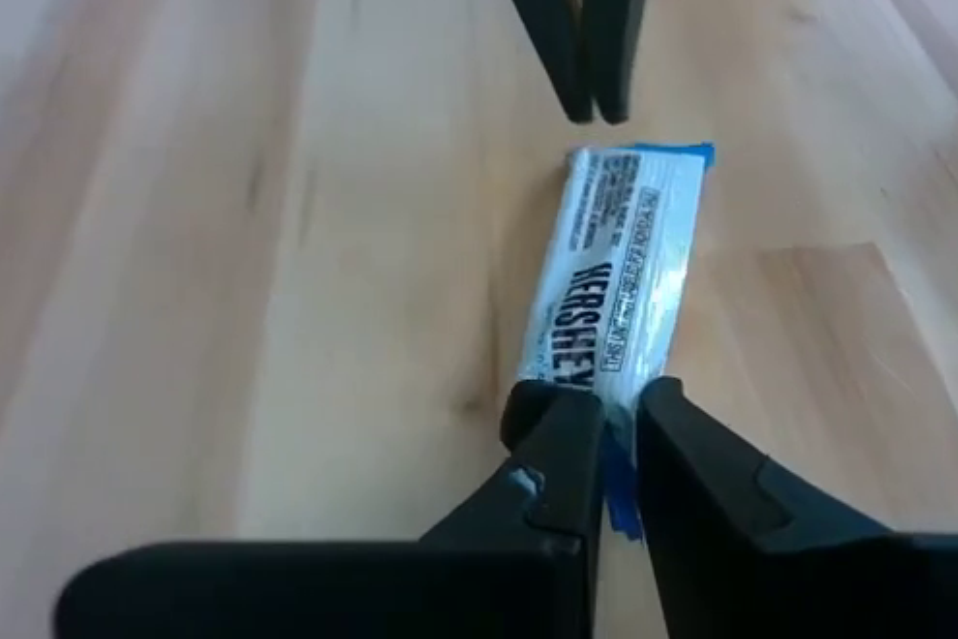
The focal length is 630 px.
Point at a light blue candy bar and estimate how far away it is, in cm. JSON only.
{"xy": [618, 293], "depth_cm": 11.0}
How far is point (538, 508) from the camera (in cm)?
6.3
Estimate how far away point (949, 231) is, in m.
0.147
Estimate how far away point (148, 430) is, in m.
0.111
